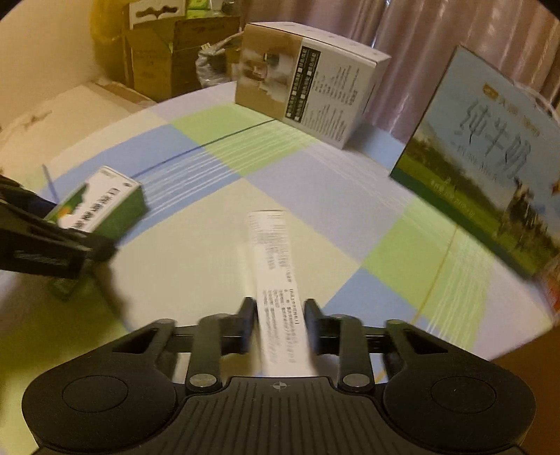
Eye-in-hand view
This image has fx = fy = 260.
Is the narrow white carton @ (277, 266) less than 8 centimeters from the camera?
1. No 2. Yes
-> 1
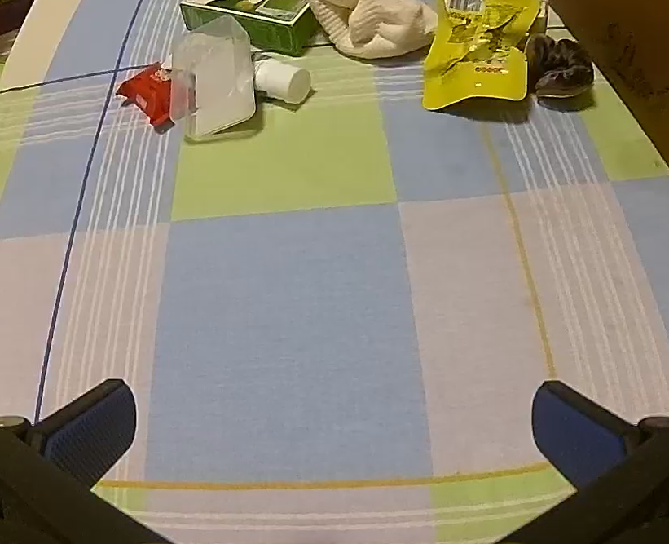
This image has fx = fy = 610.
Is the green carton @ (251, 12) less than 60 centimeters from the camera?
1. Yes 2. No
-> 1
